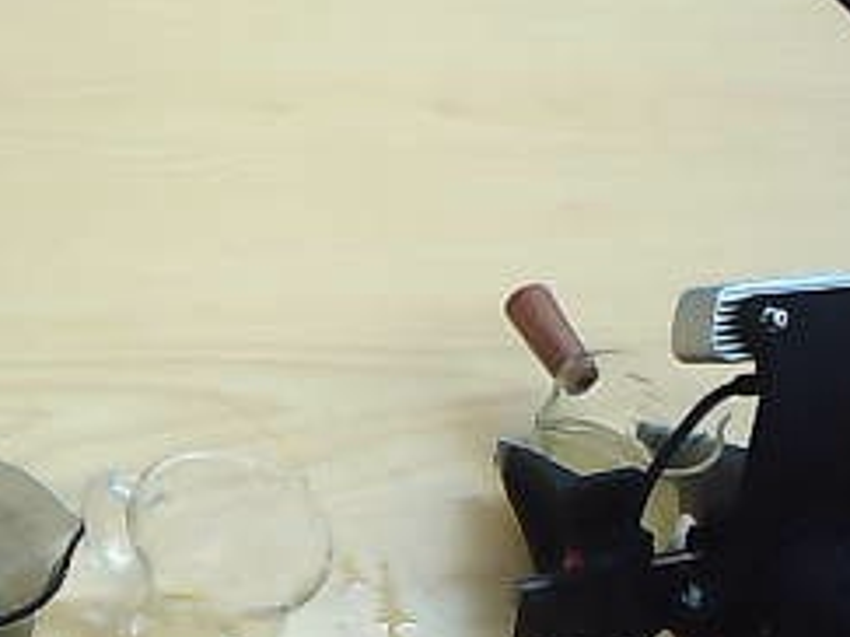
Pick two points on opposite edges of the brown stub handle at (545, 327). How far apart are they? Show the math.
Real span ≈ 4.4 cm
Edge pixels: (518, 289), (587, 386)
Span in pixels = √((587 - 518)² + (386 - 289)²) = 119 px
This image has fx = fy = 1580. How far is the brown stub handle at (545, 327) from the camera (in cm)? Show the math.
Depth = focal length × real span / span in pixels = 1580 × 4.4 / 119 = 58.4 cm
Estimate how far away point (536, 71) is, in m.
0.832
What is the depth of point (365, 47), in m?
0.809
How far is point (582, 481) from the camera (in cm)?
49.1
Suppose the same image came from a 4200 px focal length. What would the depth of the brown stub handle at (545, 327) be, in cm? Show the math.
Depth = focal length × real span / span in pixels = 4200 × 4.4 / 119 = 155.3 cm
